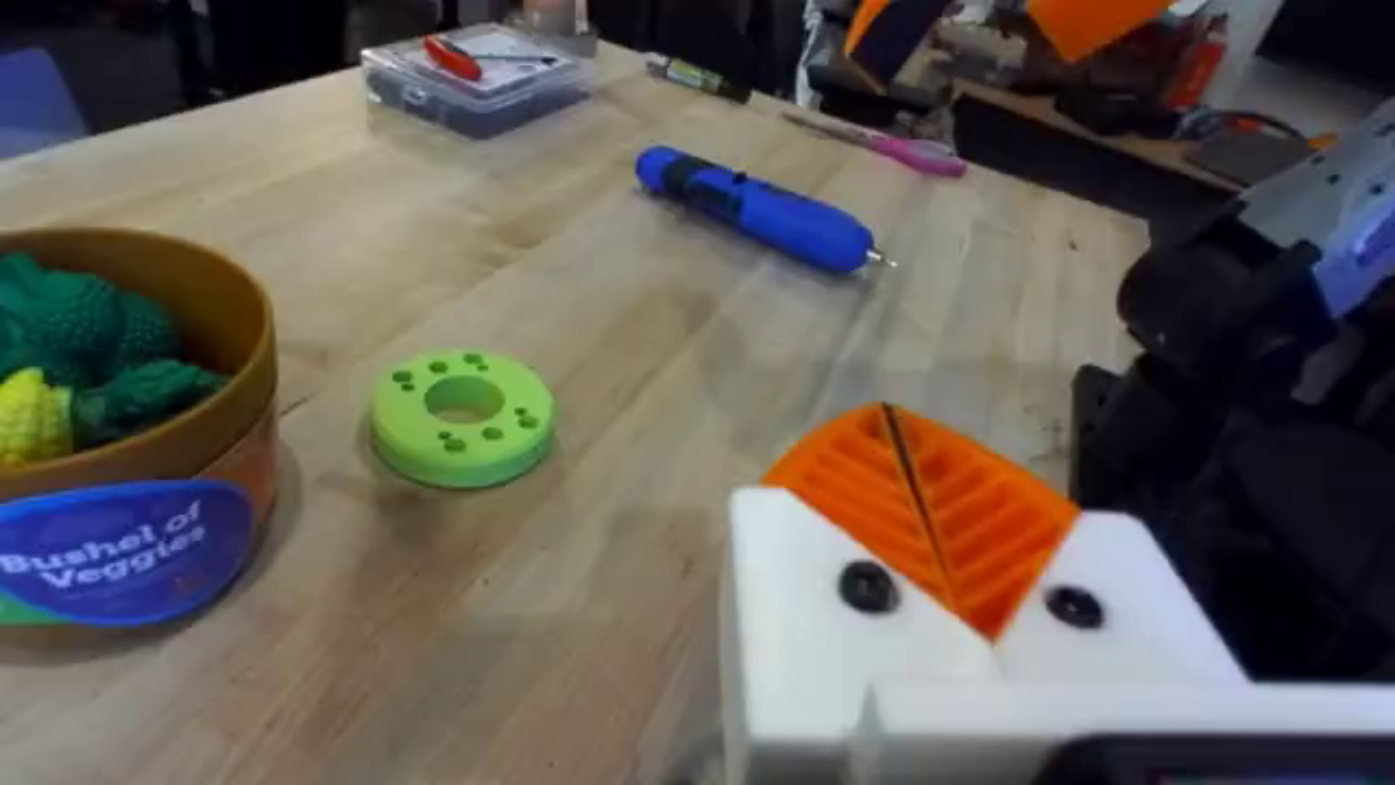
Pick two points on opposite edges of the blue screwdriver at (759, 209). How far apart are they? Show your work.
True span ~ 4.4 cm
Edge pixels: (749, 236), (770, 183)
Span in pixels = sqrt((770 - 749)**2 + (236 - 183)**2) = 57 px
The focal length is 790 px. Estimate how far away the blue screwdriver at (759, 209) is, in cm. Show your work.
Distance = focal length * true span / span in pixels = 790 * 4.4 / 57 = 61.0 cm
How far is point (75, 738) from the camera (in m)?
0.257
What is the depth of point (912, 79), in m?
1.434
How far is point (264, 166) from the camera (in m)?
0.581
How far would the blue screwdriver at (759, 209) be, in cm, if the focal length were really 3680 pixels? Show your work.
Distance = focal length * true span / span in pixels = 3680 * 4.4 / 57 = 284.1 cm
